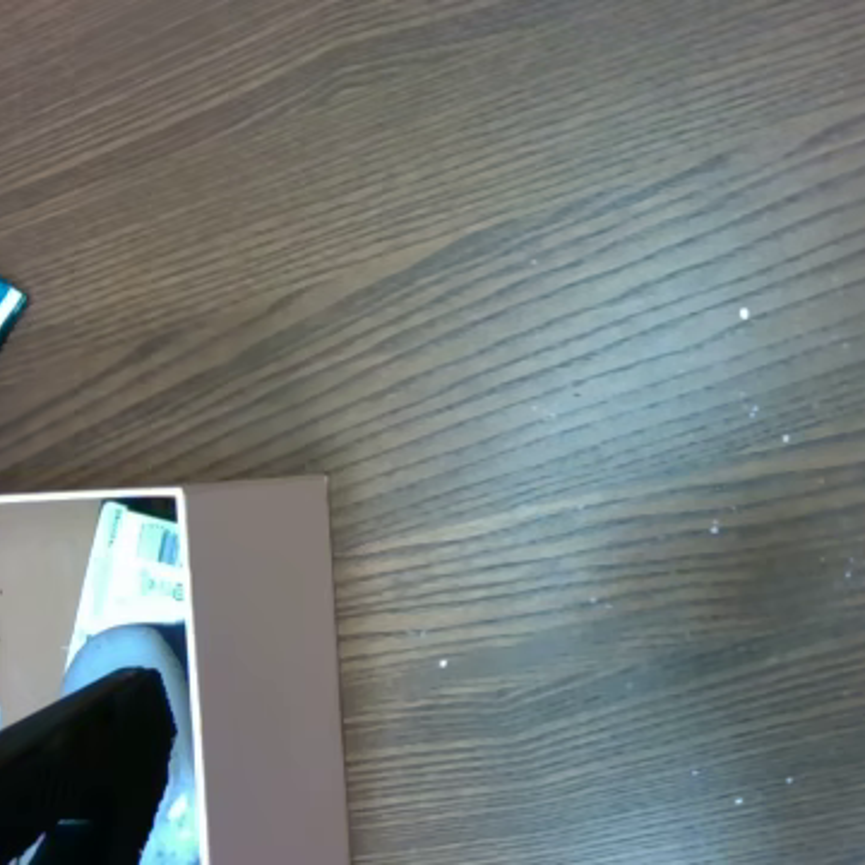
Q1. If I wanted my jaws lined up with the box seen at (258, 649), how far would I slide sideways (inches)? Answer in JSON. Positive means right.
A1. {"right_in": -3.9}

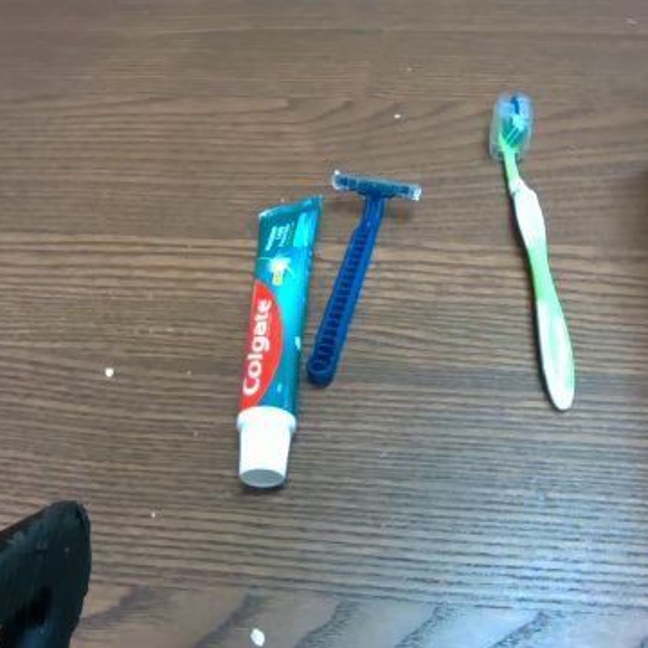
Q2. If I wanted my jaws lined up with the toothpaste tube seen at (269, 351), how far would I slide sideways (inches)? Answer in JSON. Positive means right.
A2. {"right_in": -1.7}

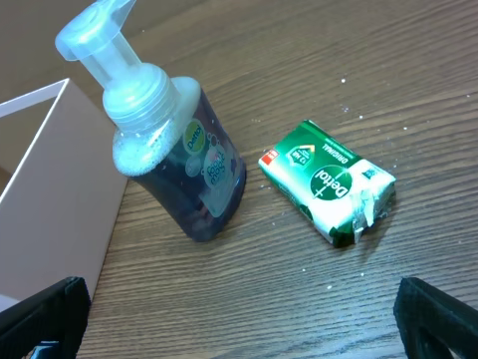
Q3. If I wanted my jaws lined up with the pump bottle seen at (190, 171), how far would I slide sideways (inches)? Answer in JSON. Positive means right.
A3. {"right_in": -1.2}

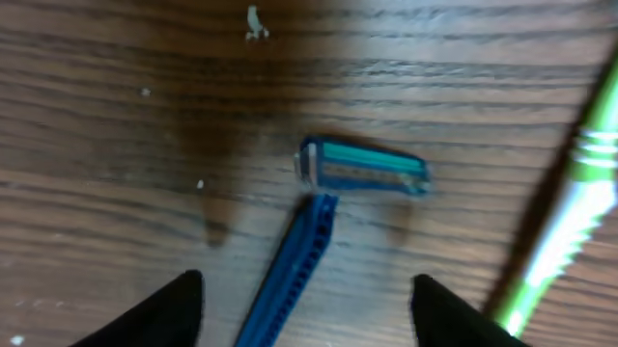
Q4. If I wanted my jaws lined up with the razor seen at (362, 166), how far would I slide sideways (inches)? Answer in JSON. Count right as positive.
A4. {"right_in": 0.6}

